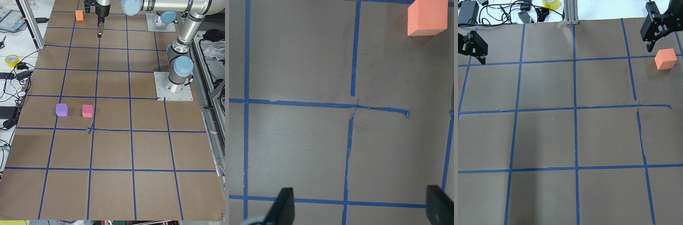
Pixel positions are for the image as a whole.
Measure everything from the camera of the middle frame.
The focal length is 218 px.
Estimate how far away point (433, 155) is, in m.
0.521
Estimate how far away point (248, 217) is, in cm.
53.7
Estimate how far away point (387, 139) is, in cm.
51.5
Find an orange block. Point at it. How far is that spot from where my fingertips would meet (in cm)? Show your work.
Where the fingertips would meet: at (358, 191), depth ~ 16.0 cm
Orange block: at (428, 18), depth ~ 42.6 cm
Forward = object depth - fingertip depth = 42.6 - 16.0 = 26.6 cm
Right of the fingertips ~ 15.7 cm
Down from the fingertips ~ -24.5 cm
Straight-line distance = sqrt(forward**2 + right**2 + down**2) = sqrt(26.6**2 + 15.7**2 + (-24.5)**2) = 39.4 cm
